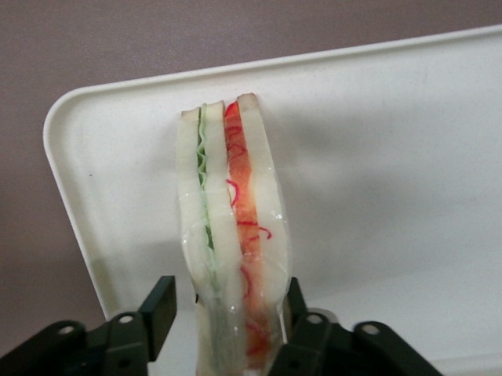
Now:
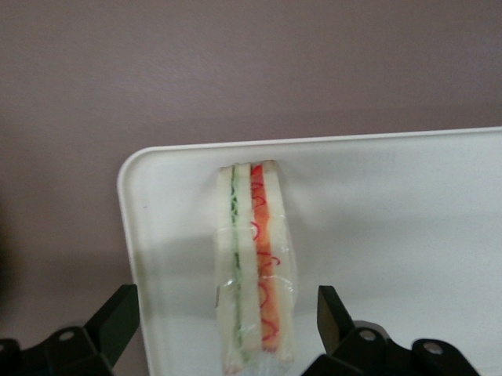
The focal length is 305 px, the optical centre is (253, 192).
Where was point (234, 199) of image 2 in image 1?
[201, 151]
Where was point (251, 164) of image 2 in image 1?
[223, 102]
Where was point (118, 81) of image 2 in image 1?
out of view
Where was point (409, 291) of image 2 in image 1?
[449, 259]
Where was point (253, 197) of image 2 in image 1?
[229, 147]
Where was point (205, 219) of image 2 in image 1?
[172, 185]
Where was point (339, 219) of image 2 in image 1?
[351, 172]
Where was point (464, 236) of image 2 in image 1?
out of view
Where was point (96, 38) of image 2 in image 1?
out of view
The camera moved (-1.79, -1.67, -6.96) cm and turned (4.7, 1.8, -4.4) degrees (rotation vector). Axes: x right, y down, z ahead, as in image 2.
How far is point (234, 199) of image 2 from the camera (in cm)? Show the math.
Same point in image 1: (201, 151)
Lens distortion: small
Without the rotation = (201, 151) rotated by (-4.7, -1.8, 4.4) degrees = (194, 172)
Disparity in x = 194 - 234 = -40 px
Pixels from centre = 194 - 253 = -59 px
Depth = (focal length * move right - pixels from centre * move ahead) / disparity = (305 * (-1.79) - (-59) * (-6.96)) / (-40) = (-545.95 - 410.64) / (-40) = -956.59 / (-40) = 23.9 cm
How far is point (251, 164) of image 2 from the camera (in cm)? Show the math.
Same point in image 1: (223, 102)
Lens distortion: small
Without the rotation = (223, 102) rotated by (-4.7, -1.8, 4.4) degrees = (220, 126)
Disparity in y = 126 - 164 = -38 px
Pixels from centre = 126 - 192 = -66 px
Depth = (focal length * move down - pixels from centre * move ahead) / disparity = (305 * (-1.67) - (-66) * (-6.96)) / (-38) = (-509.35 - 459.36) / (-38) = -968.71 / (-38) = 25.5 cm
